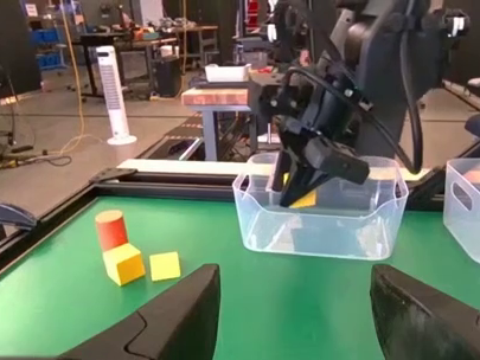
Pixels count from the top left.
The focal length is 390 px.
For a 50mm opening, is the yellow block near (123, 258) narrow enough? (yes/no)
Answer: yes
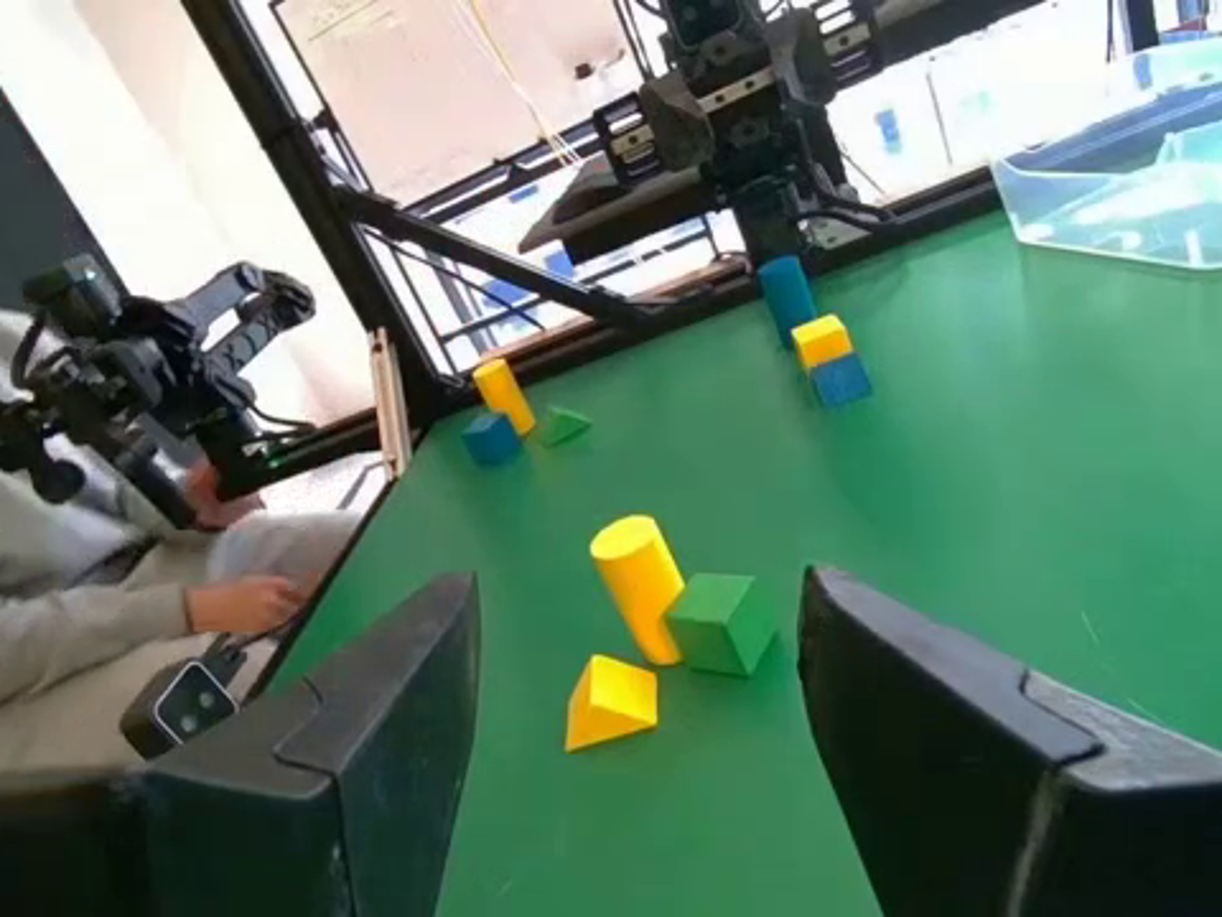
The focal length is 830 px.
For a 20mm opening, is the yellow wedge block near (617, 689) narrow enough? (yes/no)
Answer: no
